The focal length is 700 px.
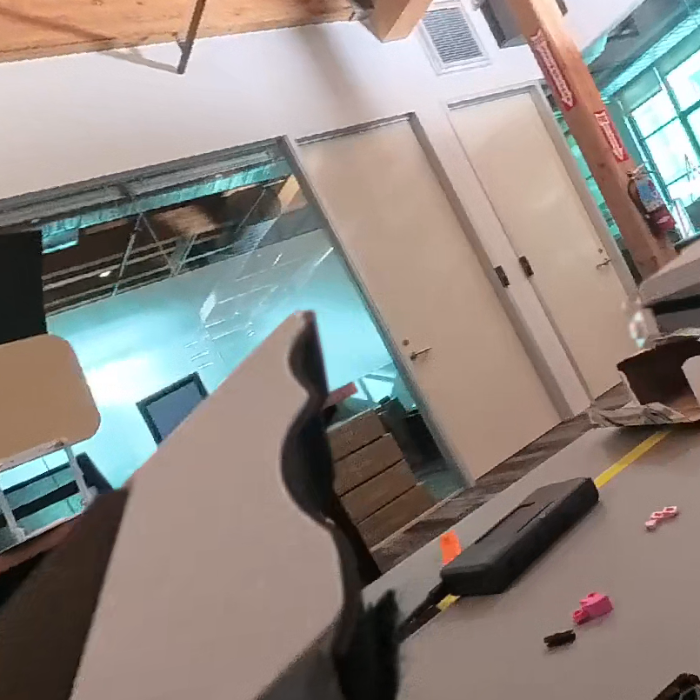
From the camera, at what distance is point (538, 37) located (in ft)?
12.40

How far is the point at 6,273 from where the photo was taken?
1.60 metres

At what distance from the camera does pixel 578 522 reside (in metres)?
0.48

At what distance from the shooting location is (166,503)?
9.4 centimetres

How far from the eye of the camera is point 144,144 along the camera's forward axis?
424.6 centimetres
